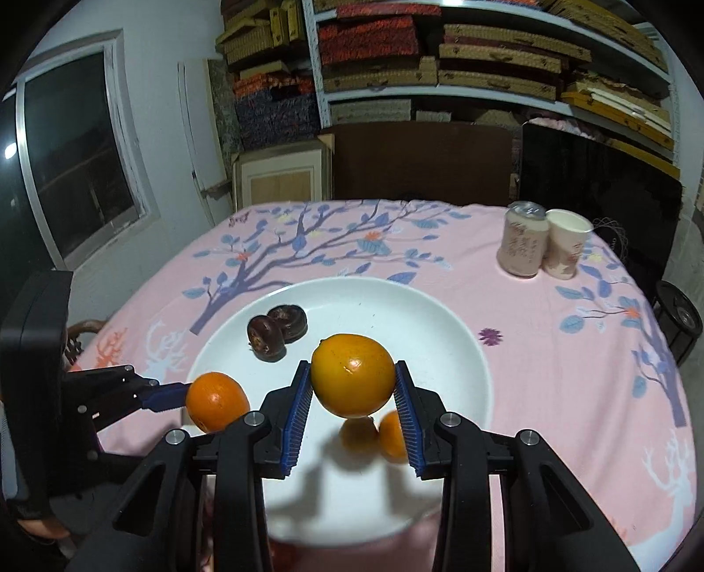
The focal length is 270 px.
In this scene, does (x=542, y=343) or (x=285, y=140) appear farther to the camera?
(x=285, y=140)

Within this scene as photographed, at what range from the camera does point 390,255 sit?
1.262ft

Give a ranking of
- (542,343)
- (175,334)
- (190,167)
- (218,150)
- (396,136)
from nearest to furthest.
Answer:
(542,343) → (175,334) → (396,136) → (190,167) → (218,150)

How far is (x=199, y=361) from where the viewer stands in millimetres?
221

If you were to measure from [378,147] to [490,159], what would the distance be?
513mm

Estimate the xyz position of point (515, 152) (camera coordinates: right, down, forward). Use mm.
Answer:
(695, -632, 884)

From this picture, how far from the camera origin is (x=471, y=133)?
92.0 centimetres

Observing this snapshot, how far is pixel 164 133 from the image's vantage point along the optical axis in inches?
36.65

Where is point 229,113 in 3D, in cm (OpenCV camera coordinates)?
(-75.4, -113.2, 123.1)

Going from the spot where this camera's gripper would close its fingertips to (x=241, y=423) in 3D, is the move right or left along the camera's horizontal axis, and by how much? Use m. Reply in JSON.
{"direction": "left", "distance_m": 0.037}

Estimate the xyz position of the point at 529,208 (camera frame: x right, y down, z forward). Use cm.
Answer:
(23.3, -12.1, 28.9)

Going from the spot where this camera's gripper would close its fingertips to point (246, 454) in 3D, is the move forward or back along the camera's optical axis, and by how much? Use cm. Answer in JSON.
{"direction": "back", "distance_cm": 6.8}

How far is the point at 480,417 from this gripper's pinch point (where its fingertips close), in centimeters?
10.3

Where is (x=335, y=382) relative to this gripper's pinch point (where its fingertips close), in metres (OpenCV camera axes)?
(-0.008, -0.003, -0.023)

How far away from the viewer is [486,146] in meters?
0.925

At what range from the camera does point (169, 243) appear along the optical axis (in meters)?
1.169

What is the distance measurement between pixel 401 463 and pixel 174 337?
1.030 feet

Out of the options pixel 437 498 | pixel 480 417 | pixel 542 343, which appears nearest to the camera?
pixel 437 498

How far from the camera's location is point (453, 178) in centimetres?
106.4

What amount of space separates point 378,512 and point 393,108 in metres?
1.354

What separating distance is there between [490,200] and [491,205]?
0.023 meters

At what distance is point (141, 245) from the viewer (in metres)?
1.020

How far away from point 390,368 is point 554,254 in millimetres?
330

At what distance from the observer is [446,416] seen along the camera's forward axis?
0.258ft

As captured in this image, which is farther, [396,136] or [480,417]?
[396,136]

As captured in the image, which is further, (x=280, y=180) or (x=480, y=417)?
(x=280, y=180)

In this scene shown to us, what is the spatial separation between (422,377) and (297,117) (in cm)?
147.6
